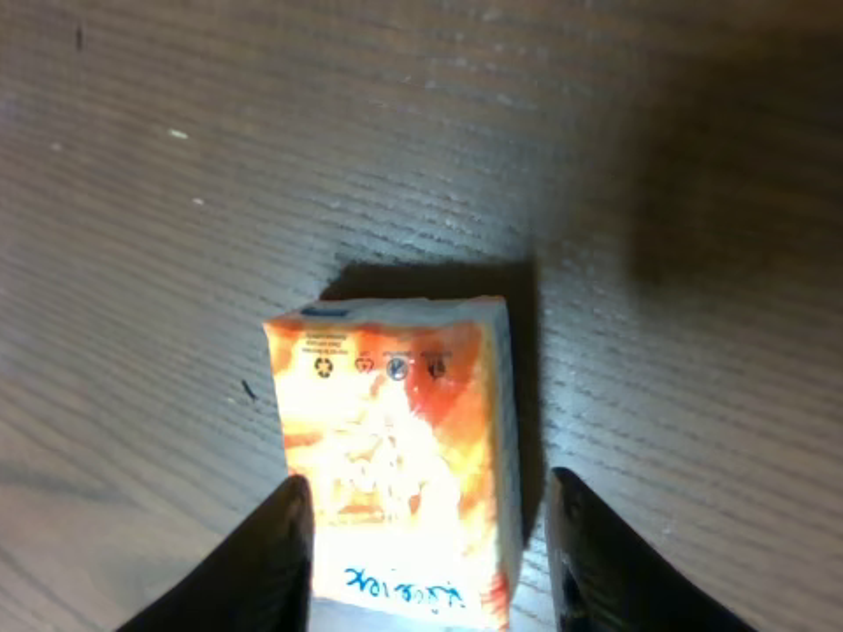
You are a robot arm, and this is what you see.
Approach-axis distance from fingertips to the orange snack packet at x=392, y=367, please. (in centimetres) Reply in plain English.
The gripper's remaining advance to be level with the orange snack packet at x=392, y=367 is 2.7 cm.
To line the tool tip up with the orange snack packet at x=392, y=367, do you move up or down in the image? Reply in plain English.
Per the wrist feed, pointing the jaws at the orange snack packet at x=392, y=367 needs a move up.
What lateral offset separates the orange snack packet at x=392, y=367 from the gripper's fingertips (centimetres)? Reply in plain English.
I need to move sideways to line up with the orange snack packet at x=392, y=367, and the move is 0.5 cm left.
